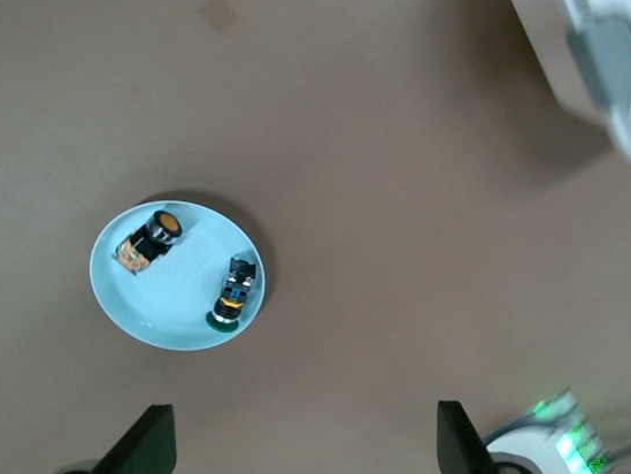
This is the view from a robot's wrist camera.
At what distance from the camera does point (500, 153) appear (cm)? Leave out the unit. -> 46.8
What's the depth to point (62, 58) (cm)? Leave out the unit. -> 41.5
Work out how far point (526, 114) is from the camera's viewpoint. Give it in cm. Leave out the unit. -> 45.3
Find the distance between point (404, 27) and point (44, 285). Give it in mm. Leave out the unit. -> 470
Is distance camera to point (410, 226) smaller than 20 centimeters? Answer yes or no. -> No.
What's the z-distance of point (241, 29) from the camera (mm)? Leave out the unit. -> 411
